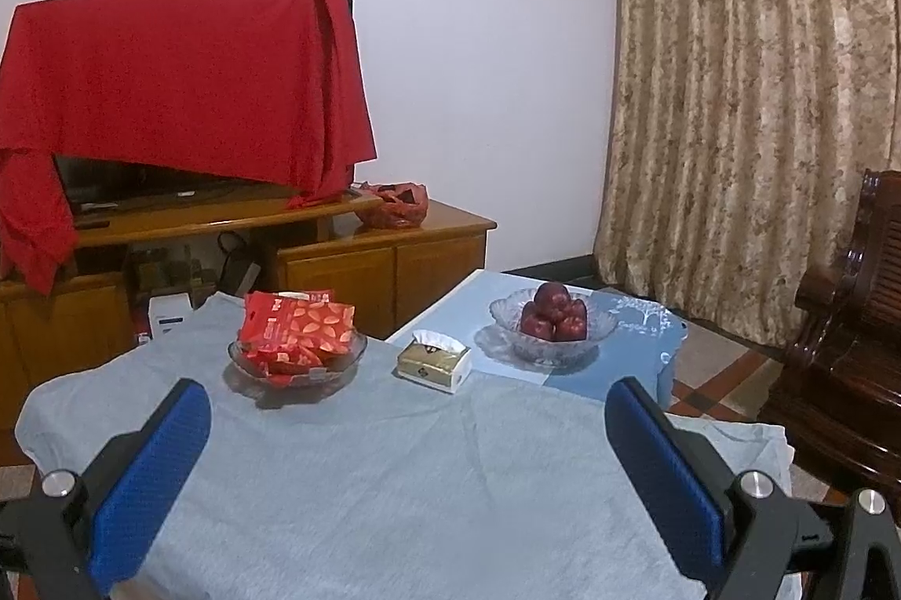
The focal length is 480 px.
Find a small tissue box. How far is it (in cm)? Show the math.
Position in the image: (432, 360)
Endpoints: (402, 349), (469, 372)
Size in pixels = √((469 − 402)² + (372 − 349)²) = 71 px
True size ≈ 13.3 cm
Depth = focal length × true size / size in pixels = 480 × 13.3 / 71 = 89.9 cm
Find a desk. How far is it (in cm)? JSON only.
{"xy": [405, 521], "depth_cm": 55.9}
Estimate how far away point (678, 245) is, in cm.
236.3
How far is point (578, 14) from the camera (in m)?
2.374
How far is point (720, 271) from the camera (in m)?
2.174
